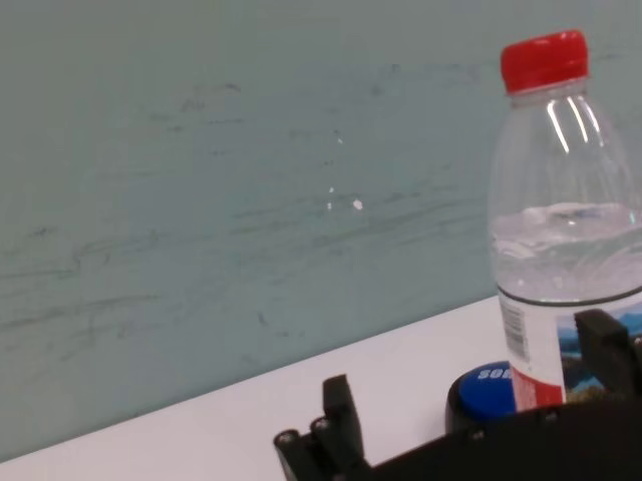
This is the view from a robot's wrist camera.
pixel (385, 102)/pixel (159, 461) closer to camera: pixel (159, 461)
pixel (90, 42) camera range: 17.1 in
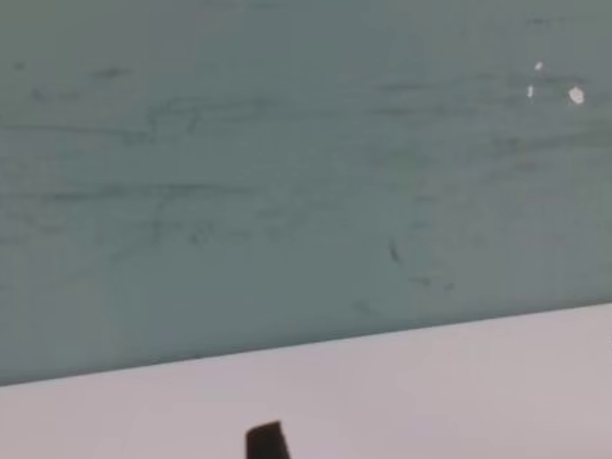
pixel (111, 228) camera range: 18.6 in
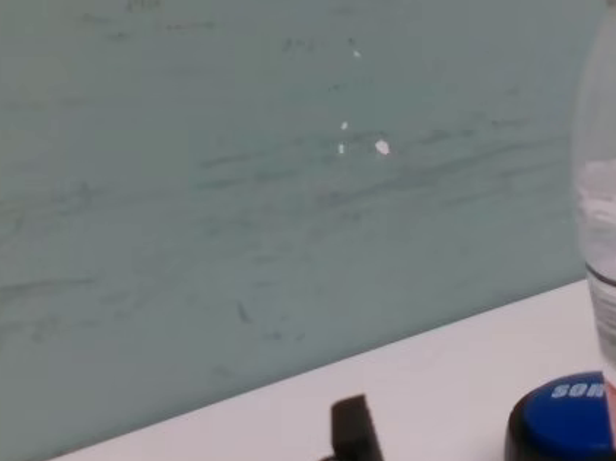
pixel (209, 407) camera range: 20.4 in
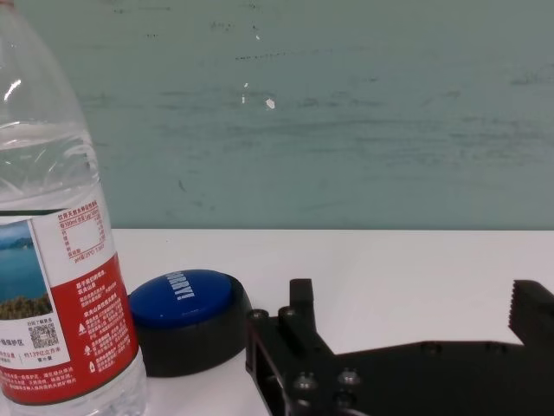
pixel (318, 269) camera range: 16.8 in
